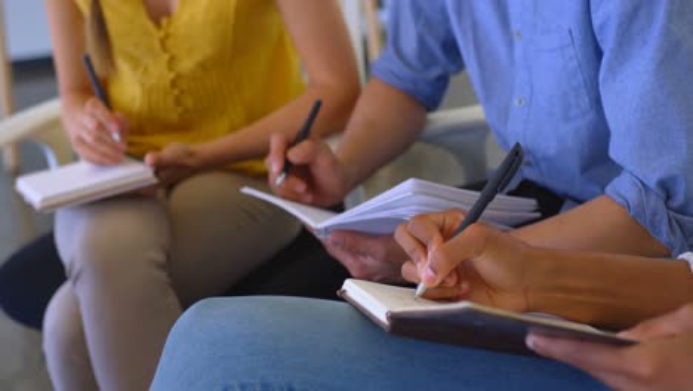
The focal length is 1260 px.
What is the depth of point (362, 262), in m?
1.116
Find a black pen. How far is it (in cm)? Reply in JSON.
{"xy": [487, 194], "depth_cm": 95.7}
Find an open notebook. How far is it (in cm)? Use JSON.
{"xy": [404, 208], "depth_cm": 99.6}
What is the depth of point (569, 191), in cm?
112.6
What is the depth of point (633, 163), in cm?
97.7
